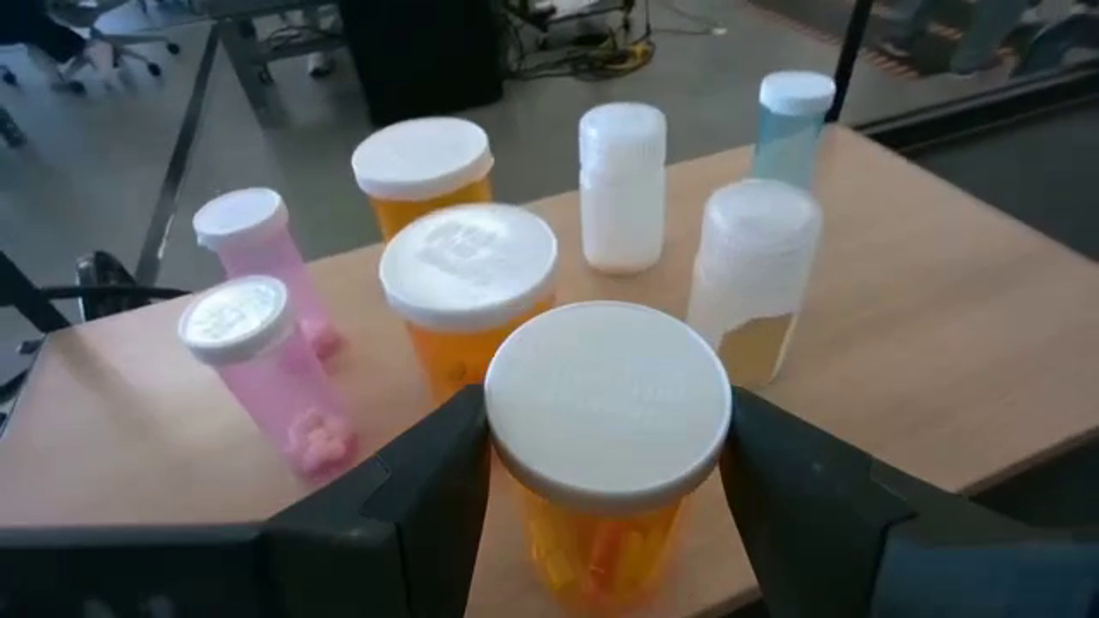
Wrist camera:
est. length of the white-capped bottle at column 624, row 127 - 6.6 cm
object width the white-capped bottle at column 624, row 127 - 3.3 cm
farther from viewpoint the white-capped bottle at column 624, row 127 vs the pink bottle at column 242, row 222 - The white-capped bottle
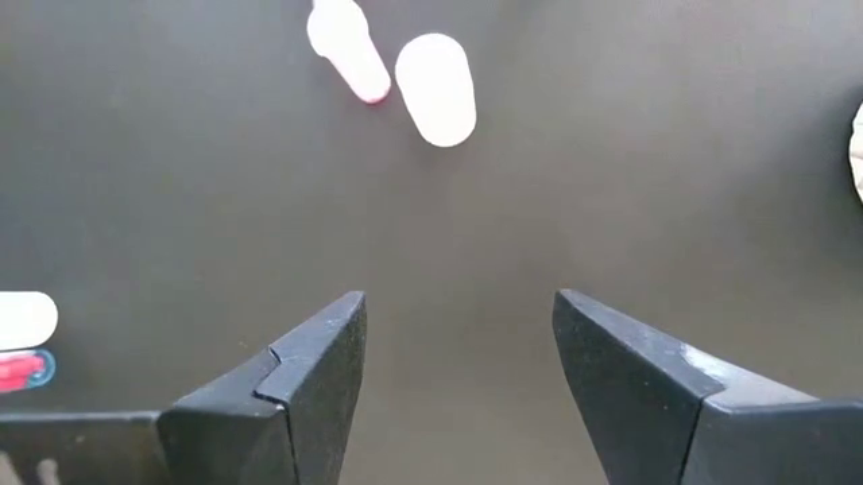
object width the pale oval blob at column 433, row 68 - 3.3 cm
